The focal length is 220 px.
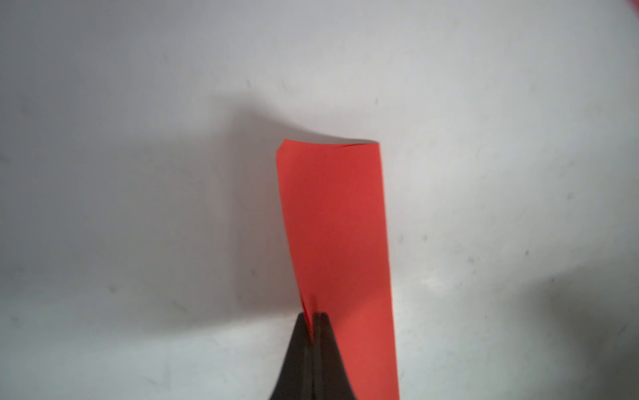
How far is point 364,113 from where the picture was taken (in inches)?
4.49

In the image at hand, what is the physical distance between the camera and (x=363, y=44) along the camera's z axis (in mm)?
112

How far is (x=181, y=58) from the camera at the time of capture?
102 millimetres

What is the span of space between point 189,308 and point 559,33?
0.798 feet

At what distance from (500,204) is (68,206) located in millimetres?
219

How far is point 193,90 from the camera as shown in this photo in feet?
0.341

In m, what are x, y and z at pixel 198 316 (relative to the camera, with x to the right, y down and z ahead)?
(-0.059, 0.057, 0.113)

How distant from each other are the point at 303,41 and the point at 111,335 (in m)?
0.162

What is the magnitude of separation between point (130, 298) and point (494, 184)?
0.198 metres

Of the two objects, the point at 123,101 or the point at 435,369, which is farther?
the point at 435,369

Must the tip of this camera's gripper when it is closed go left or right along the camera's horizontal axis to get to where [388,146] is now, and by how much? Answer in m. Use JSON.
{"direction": "right", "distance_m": 0.038}

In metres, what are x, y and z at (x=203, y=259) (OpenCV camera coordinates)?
(-0.055, 0.030, 0.111)

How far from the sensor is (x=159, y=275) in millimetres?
109

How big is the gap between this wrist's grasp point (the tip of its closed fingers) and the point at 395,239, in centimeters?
5.8

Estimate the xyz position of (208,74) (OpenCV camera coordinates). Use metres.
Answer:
(-0.050, -0.052, 0.104)

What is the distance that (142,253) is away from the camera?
107 mm

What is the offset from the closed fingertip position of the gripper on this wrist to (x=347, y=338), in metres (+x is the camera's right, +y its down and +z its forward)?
(0.016, 0.017, 0.018)

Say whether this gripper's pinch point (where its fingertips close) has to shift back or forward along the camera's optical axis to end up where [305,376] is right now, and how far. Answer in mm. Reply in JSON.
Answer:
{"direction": "back", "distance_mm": 31}

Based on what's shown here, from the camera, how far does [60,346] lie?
10.6cm

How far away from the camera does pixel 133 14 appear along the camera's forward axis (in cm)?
9.9

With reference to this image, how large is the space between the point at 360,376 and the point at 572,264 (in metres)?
0.144

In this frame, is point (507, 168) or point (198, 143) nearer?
point (198, 143)

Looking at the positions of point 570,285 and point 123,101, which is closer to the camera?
point 123,101

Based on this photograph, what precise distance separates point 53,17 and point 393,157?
0.164 m

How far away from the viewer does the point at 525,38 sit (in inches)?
4.84
